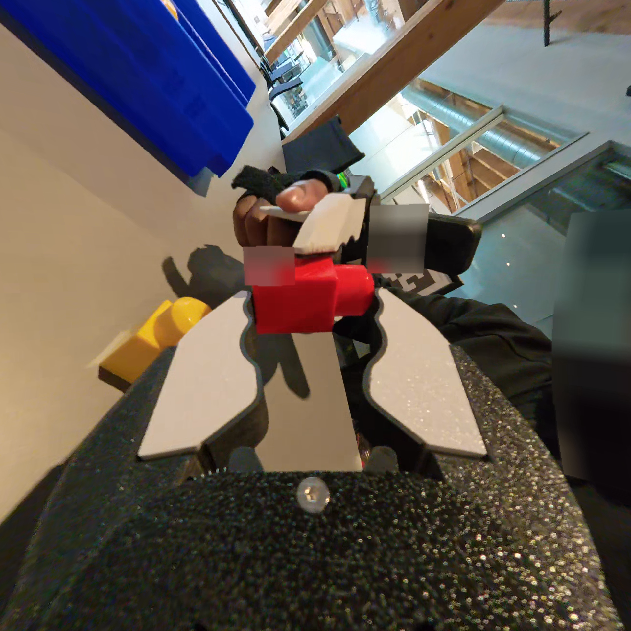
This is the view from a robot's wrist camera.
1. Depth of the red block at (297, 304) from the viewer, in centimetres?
It's about 12.1 cm away.
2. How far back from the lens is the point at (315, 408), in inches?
About 11.6 in.
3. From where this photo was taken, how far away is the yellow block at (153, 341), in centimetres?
Depth: 13.1 cm.
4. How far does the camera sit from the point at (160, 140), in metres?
It's 0.286 m away.
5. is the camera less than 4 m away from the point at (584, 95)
Yes.
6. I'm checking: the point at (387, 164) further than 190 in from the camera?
No.
